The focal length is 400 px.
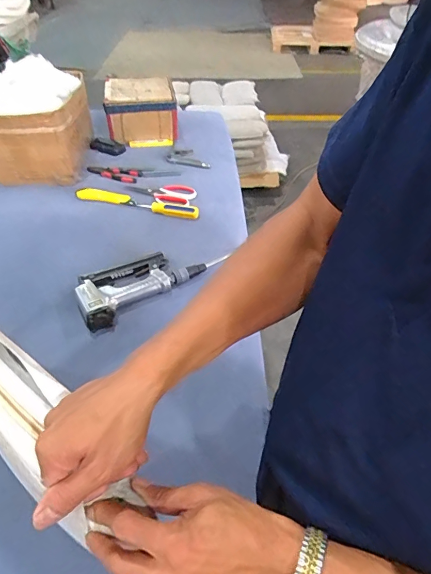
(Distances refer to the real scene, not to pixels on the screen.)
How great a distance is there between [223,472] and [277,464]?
7.06 inches

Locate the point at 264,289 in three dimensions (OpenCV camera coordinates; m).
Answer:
(0.043, 0.002, 0.357)

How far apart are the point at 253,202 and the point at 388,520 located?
6.933 ft

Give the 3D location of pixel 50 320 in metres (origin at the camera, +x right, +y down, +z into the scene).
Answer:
(-0.311, 0.062, 0.749)

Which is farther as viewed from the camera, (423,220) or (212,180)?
(212,180)

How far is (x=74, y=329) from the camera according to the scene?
740 millimetres

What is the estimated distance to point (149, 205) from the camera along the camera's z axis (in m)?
0.988

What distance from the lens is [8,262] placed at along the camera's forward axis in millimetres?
857

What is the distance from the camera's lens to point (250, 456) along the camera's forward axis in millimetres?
591

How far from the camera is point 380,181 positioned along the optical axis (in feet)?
0.890

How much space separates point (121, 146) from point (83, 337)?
71.5 cm

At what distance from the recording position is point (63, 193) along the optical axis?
3.517 feet

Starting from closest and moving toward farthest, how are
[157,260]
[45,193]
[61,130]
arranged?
[157,260] → [61,130] → [45,193]

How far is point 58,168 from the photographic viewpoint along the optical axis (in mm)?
1035

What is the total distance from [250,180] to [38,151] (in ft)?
4.888

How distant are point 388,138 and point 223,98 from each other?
2.621m

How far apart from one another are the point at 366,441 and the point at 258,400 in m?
0.357

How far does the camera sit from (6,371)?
16.42 inches

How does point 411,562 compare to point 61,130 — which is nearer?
point 411,562

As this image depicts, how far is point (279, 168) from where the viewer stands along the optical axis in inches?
96.82

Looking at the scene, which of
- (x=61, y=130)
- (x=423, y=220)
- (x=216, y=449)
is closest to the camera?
(x=423, y=220)

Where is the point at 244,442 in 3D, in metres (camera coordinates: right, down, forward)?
(0.042, 0.229, 0.601)
